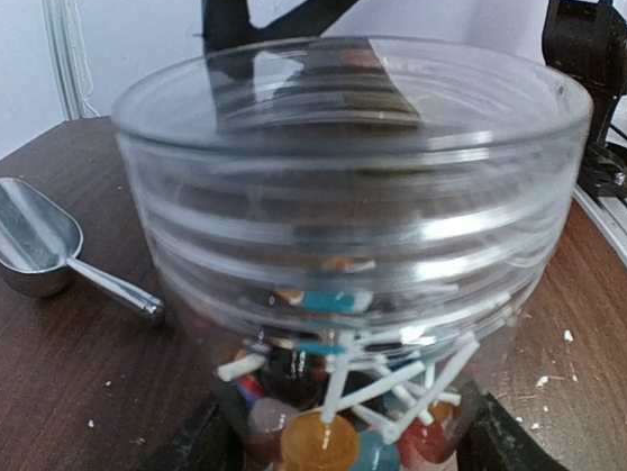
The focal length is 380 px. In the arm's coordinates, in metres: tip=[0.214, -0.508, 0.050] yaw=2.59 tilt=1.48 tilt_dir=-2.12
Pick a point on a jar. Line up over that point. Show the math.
Jar: at (344, 352)
Where the gripper would land: (351, 462)
Gap right in the picture: about 0.000 m
Gap up in the picture: about -0.026 m (measured in the arm's xy plane; from this camera angle, the point appears above the landing spot)
Picture right, in the arm's axes = (cos(yaw), sin(yaw)) = (cos(2.59), sin(2.59)) = (-0.852, 0.524)
Picture up, in the arm's axes = (-sin(yaw), cos(yaw)) = (-0.524, -0.852)
Move = gap right * picture right + gap up * picture up = 0.000 * (-0.852, 0.524) + (-0.026) * (-0.524, -0.852) = (0.014, 0.022) m
Goal = tip + move = (0.214, -0.508) + (0.014, 0.022) = (0.228, -0.486) m
Distance to move = sqrt(0.014^2 + 0.022^2) = 0.026 m
Already lined up (within 0.02 m)? 0.026 >= 0.02, so no
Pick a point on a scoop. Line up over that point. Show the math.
Scoop: at (35, 239)
Where the gripper would land: (351, 462)
Gap right in the picture: about -0.194 m
Gap up in the picture: about 0.093 m
Picture right, in the arm's axes = (cos(yaw), sin(yaw)) = (cos(2.59), sin(2.59)) = (-0.852, 0.524)
Picture up, in the arm's axes = (-sin(yaw), cos(yaw)) = (-0.524, -0.852)
Move = gap right * picture right + gap up * picture up = -0.194 * (-0.852, 0.524) + 0.093 * (-0.524, -0.852) = (0.117, -0.181) m
Goal = tip + move = (0.214, -0.508) + (0.117, -0.181) = (0.331, -0.689) m
Distance to move = sqrt(0.117^2 + (-0.181)^2) = 0.216 m
Already lined up (within 0.02 m)? 0.216 >= 0.02, so no
